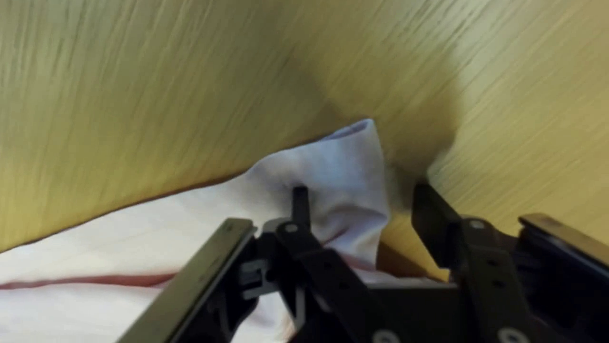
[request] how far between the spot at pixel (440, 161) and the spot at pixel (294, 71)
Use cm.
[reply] 7.8
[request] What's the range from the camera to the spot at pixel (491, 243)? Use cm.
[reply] 10.8
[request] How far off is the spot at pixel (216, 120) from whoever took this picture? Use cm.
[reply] 14.5
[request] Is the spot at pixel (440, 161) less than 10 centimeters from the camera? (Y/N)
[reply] N
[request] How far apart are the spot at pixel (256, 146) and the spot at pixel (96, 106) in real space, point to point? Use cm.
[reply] 6.6
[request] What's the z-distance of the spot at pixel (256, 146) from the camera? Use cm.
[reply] 15.3
